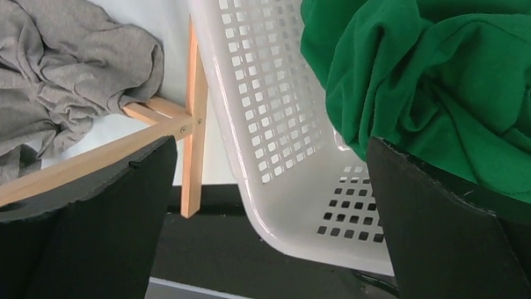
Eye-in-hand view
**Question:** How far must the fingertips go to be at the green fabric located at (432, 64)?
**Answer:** Roughly 8.4 cm.

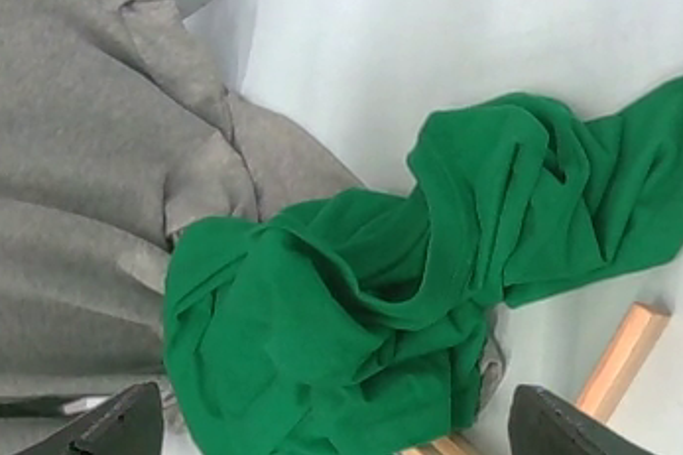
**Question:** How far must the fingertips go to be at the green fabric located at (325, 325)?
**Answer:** Roughly 25.9 cm.

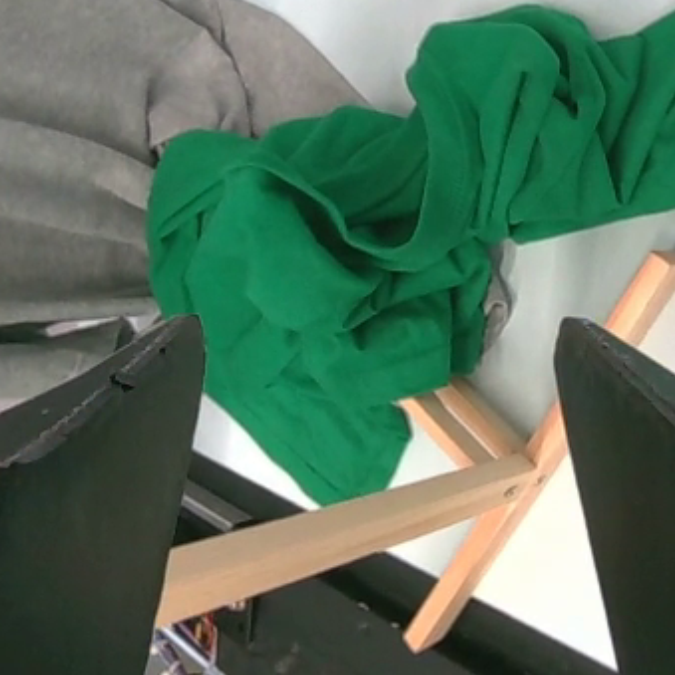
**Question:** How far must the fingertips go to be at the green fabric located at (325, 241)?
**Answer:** Roughly 22.9 cm.

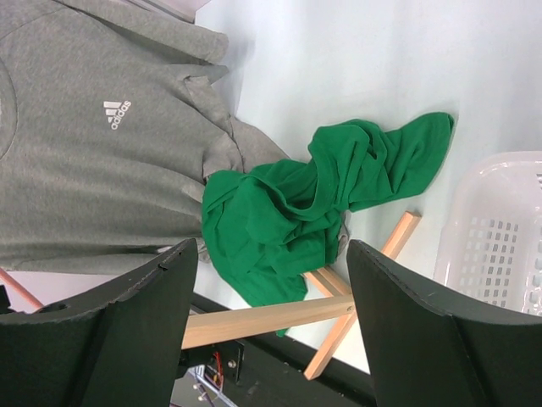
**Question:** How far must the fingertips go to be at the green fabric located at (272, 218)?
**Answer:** Roughly 25.7 cm.

